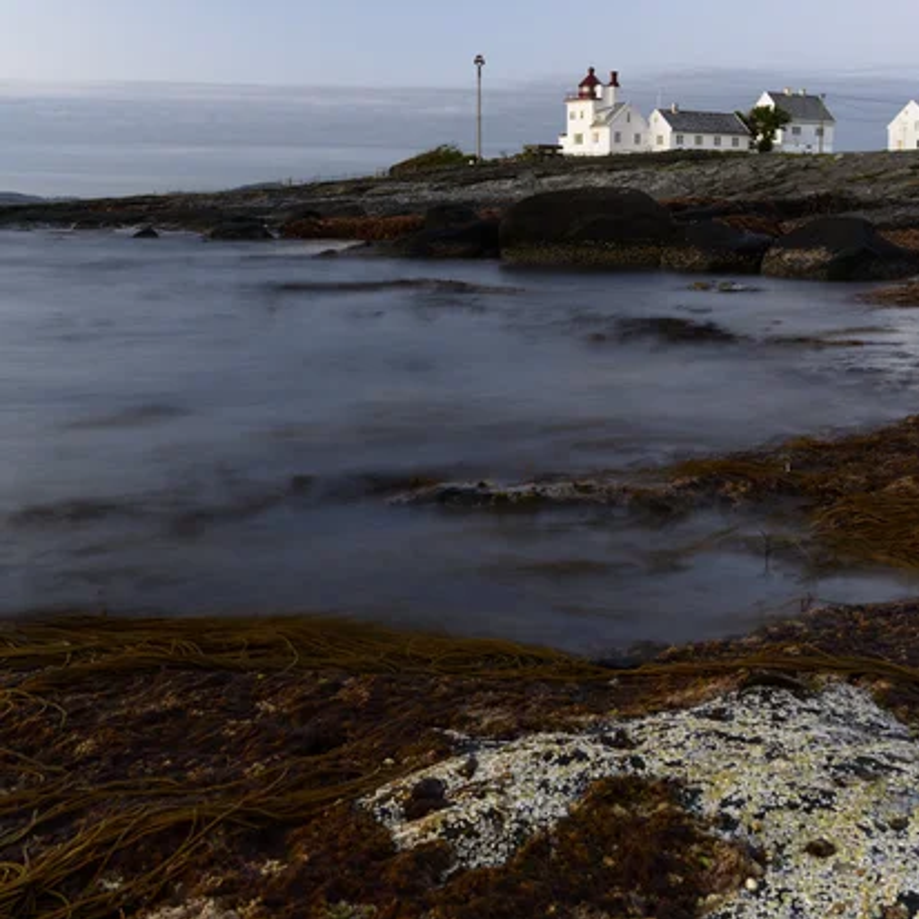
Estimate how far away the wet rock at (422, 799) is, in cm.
279.5
